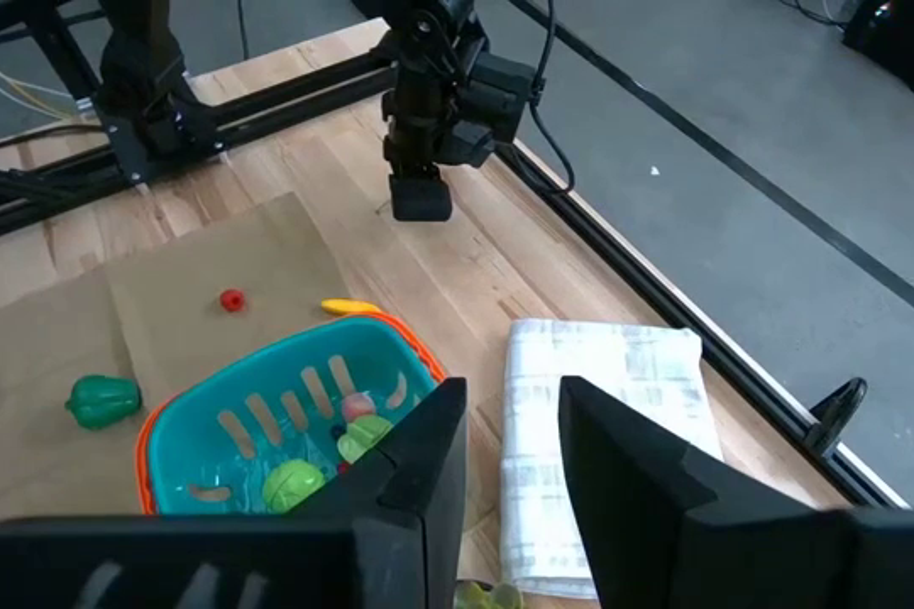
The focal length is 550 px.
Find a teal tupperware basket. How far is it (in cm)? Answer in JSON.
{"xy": [256, 416], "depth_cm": 50.2}
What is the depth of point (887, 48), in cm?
256.1
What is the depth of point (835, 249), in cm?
190.5
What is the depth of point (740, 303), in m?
1.754
